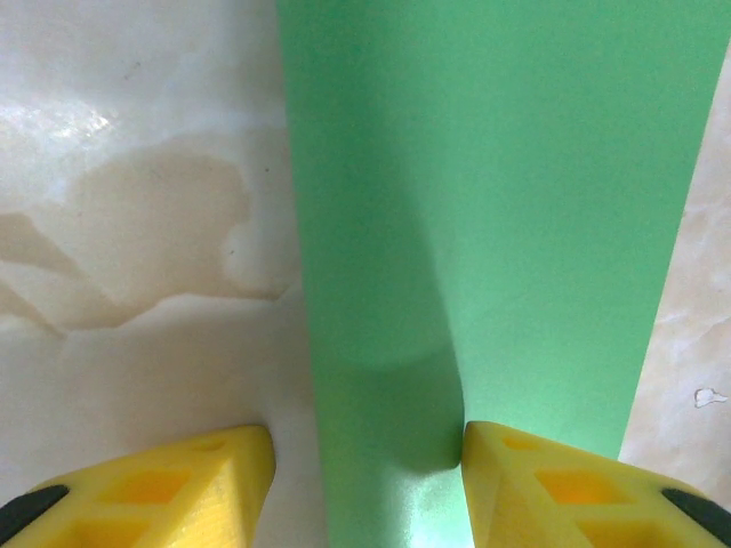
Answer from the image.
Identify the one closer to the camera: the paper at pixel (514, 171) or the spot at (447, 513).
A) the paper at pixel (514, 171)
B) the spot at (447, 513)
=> A) the paper at pixel (514, 171)
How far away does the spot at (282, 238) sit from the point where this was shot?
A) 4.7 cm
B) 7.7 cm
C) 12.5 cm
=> B) 7.7 cm
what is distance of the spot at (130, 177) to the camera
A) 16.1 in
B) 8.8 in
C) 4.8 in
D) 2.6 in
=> D) 2.6 in
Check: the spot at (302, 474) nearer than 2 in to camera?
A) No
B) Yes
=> A) No
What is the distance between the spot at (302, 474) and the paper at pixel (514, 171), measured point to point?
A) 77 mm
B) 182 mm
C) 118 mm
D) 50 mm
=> A) 77 mm
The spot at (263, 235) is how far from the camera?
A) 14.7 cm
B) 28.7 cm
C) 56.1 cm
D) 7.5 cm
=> D) 7.5 cm
